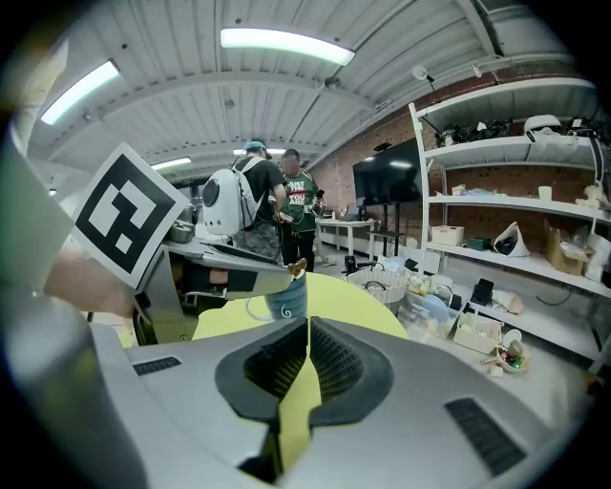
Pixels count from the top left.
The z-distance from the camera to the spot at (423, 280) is 1.169 metres.
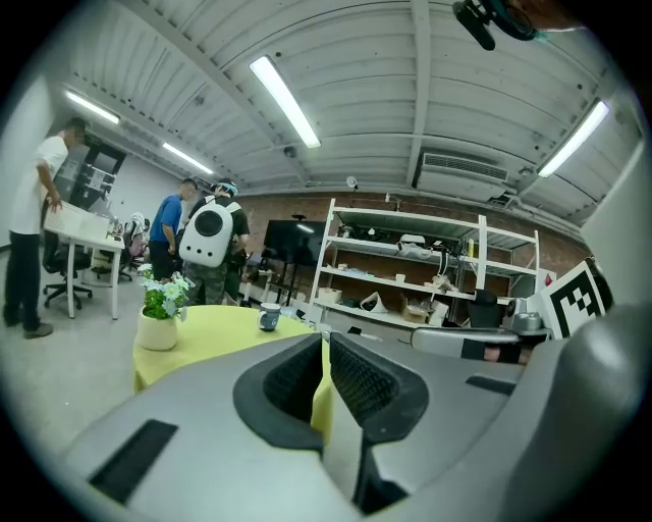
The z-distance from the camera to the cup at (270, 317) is 0.545 metres.
